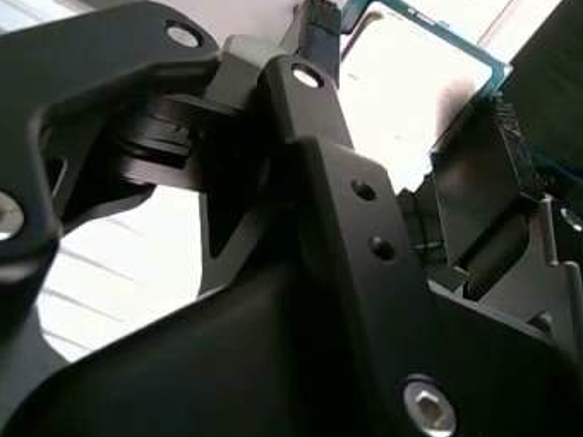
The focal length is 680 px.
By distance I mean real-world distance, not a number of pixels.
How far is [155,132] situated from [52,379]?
51 millimetres

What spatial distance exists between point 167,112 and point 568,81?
4.123 feet

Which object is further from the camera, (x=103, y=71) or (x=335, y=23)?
(x=335, y=23)

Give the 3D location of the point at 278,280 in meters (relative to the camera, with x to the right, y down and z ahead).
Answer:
(-0.001, 0.007, 0.083)

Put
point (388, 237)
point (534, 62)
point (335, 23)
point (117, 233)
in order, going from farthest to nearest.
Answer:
point (534, 62)
point (117, 233)
point (335, 23)
point (388, 237)

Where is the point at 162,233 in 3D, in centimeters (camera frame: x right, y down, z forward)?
(-7.8, 0.9, 42.3)

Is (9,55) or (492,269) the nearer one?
(9,55)

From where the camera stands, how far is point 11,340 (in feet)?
0.234

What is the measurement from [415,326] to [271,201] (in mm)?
31

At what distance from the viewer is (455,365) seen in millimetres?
73

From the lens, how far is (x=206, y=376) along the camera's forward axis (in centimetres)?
6.8

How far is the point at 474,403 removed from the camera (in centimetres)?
7.0

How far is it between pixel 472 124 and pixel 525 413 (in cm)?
8.5

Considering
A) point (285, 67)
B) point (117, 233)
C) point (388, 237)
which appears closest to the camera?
point (388, 237)

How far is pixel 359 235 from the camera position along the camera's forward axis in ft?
0.269

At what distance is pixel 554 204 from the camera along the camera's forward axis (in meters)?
0.126

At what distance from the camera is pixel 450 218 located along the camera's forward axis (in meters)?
0.147

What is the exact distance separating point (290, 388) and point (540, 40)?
1237mm

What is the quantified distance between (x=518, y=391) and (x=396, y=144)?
8.3 centimetres

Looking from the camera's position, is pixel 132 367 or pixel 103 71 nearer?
pixel 132 367

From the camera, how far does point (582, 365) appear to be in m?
0.085

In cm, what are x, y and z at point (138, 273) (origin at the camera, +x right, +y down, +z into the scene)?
(-9.7, 3.5, 44.4)

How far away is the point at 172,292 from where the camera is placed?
0.453 metres
